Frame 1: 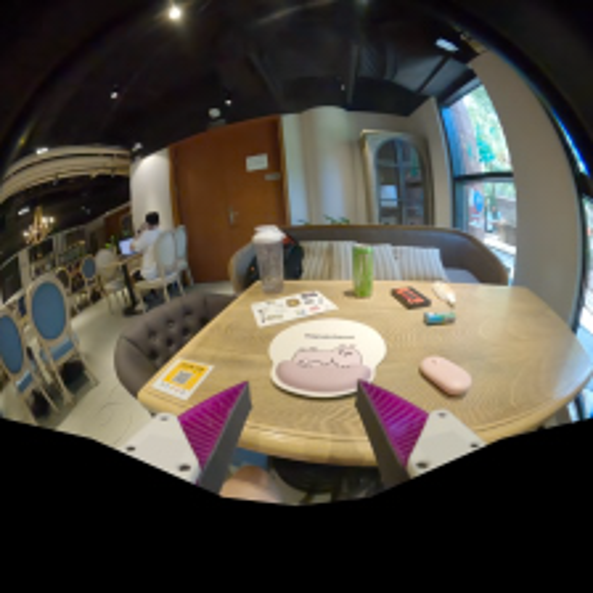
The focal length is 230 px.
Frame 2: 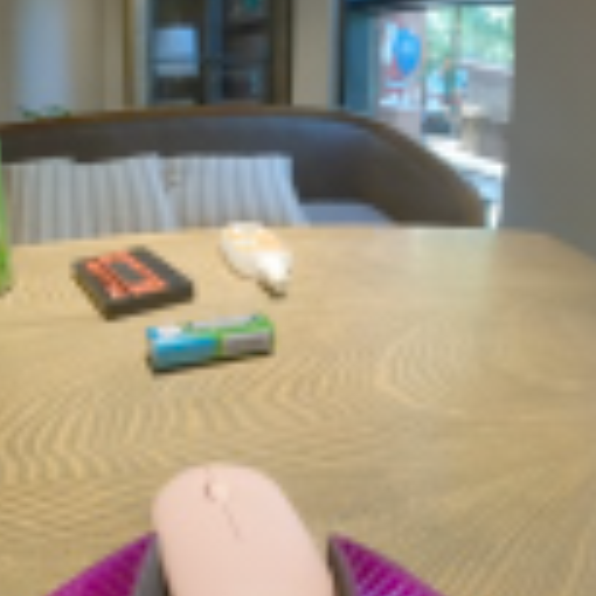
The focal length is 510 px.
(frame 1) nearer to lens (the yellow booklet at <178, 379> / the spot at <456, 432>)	spot at <456, 432>
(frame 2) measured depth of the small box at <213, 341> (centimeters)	32.6
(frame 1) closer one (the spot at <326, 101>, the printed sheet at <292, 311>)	printed sheet at <292, 311>
